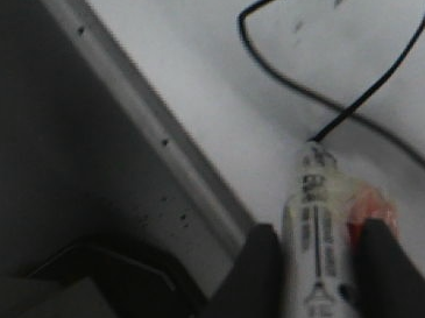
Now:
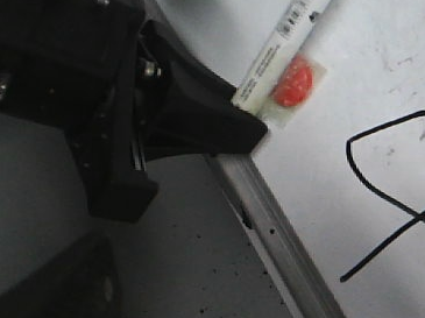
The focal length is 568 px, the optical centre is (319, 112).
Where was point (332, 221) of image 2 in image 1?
[238, 128]
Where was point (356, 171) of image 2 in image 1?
[257, 57]
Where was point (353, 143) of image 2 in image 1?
[247, 19]
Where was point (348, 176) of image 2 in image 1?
[247, 64]
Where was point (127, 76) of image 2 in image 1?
moved
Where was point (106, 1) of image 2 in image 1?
moved
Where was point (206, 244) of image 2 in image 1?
hidden
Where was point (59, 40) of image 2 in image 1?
moved
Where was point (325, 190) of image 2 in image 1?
[223, 88]
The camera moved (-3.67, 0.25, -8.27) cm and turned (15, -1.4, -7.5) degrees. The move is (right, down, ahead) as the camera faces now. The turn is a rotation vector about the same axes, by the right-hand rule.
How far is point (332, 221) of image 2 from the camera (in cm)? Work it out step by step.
Same point in image 1: (238, 128)
Lens distortion: small
Without the rotation = (238, 128) rotated by (-15, 1.4, 7.5) degrees = (238, 270)
Shift in x = 238 − 332 = -94 px
Pixels from centre = 238 − 319 = -81 px
Depth = (focal length × move right − pixels from centre × move ahead) ÷ shift = (568 × (-3.67) − (-81) × (-8.27)) ÷ (-94) = (-2084.56 − 669.87) ÷ (-94) = -2754.43 ÷ (-94) = 29.3 cm
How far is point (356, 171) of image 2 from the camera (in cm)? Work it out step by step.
Same point in image 1: (257, 57)
Lens distortion: small
Without the rotation = (257, 57) rotated by (-15, 1.4, 7.5) degrees = (269, 199)
Shift in x = 269 − 356 = -87 px
Pixels from centre = 269 − 319 = -50 px
Depth = (focal length × move right − pixels from centre × move ahead) ÷ shift = (568 × (-3.67) − (-50) × (-8.27)) ÷ (-87) = (-2084.56 − 413.5) ÷ (-87) = -2498.06 ÷ (-87) = 28.7 cm
